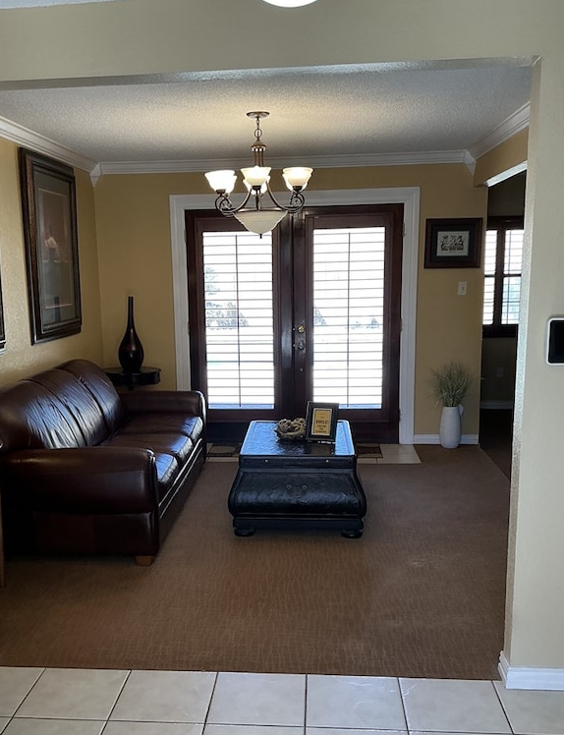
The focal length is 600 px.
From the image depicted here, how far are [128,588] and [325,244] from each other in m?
3.17

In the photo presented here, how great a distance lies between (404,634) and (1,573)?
76.4 inches

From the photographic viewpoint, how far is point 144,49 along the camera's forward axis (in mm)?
2004

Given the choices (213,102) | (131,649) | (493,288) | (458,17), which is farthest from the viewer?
(493,288)

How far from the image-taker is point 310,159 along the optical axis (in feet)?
15.9

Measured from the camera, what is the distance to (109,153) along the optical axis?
460cm

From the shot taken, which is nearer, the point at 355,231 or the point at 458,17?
the point at 458,17

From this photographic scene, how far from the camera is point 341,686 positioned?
2.25 metres

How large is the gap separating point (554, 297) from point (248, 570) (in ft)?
6.60

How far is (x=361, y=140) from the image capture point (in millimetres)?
4211

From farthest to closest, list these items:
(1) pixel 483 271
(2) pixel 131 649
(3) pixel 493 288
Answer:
(3) pixel 493 288 > (1) pixel 483 271 > (2) pixel 131 649

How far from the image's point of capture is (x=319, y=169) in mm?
4913

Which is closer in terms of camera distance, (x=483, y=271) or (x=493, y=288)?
(x=483, y=271)

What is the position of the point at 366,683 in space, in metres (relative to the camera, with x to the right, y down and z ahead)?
(0.32, 1.18, 2.26)

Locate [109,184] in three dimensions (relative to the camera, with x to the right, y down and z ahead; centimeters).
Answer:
(-148, -157, 509)

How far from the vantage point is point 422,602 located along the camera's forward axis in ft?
9.20

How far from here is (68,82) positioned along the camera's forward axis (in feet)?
6.84

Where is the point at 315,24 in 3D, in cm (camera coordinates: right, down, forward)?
(11, -113, 195)

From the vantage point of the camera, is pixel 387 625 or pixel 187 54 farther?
pixel 387 625

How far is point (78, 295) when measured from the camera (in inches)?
186

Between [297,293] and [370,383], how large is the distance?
39.8 inches

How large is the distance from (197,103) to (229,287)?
2115 mm

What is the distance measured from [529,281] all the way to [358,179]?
3146 millimetres
